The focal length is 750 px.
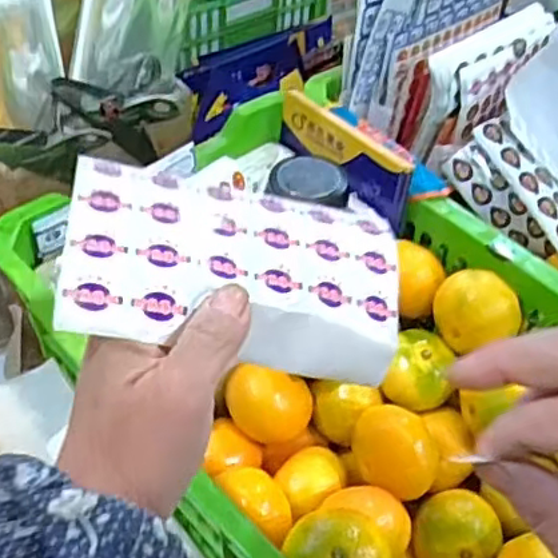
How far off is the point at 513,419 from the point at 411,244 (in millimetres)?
394

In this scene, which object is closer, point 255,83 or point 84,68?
point 84,68

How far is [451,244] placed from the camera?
626mm

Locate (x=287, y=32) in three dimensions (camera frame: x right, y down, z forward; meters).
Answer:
(0.012, -0.330, 1.021)

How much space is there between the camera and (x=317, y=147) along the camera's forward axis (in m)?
0.68

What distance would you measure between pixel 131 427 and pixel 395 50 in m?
0.56

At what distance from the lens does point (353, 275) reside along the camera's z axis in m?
0.34

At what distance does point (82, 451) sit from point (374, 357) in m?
0.13

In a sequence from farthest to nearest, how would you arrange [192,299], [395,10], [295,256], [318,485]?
[395,10] > [318,485] > [295,256] > [192,299]

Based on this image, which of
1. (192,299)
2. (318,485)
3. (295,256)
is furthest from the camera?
(318,485)

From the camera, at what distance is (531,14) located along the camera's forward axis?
2.577 ft

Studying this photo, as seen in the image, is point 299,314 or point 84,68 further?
point 84,68

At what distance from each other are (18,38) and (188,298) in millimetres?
351

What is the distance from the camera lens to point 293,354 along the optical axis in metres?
0.32

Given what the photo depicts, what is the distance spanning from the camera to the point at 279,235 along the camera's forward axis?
33.7cm

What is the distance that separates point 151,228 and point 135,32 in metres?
0.35

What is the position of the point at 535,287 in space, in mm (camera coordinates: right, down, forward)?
(201, 7, 579)

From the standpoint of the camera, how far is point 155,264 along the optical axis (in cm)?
30.1

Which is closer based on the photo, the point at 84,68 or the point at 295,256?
the point at 295,256

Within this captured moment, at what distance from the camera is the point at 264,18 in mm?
983

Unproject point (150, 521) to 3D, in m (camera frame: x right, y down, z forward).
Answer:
(-0.042, 0.078, 0.241)

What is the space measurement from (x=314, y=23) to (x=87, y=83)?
0.52 meters

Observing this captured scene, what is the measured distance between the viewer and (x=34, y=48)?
576 mm
